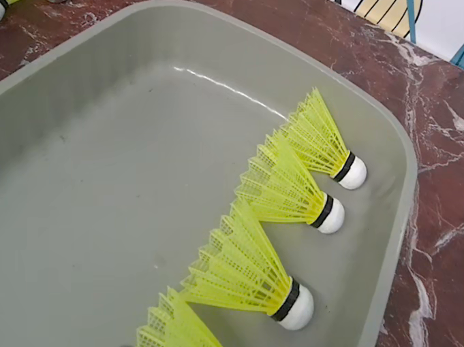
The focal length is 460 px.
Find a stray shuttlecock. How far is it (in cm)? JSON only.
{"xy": [240, 276], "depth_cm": 26.6}
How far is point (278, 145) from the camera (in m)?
0.344
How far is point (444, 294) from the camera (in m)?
0.349
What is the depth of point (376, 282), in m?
0.266
